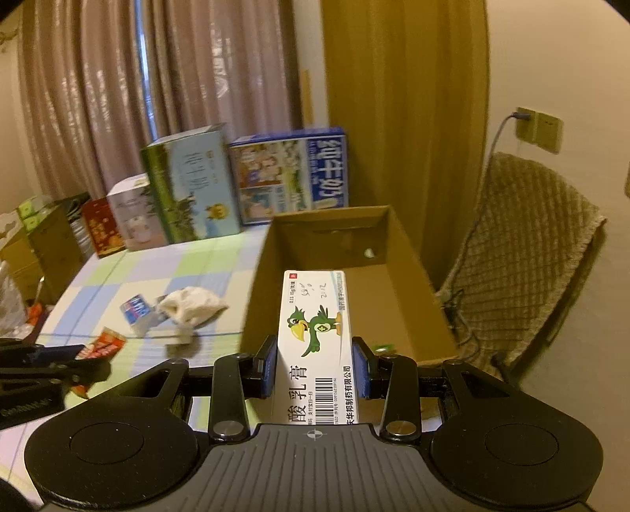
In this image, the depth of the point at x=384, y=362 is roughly 3.9 in.
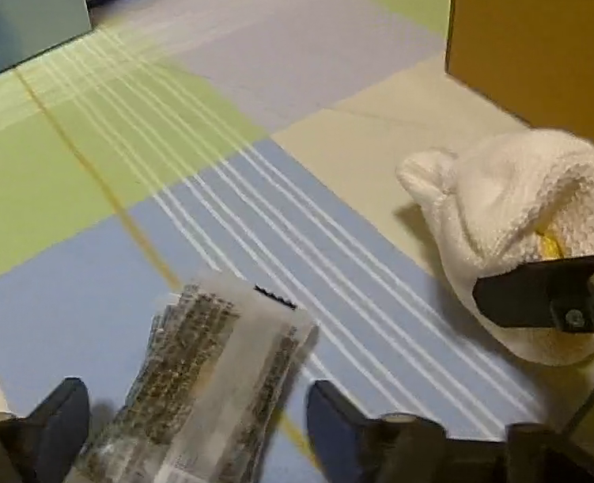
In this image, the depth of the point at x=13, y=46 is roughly 12.0 in.
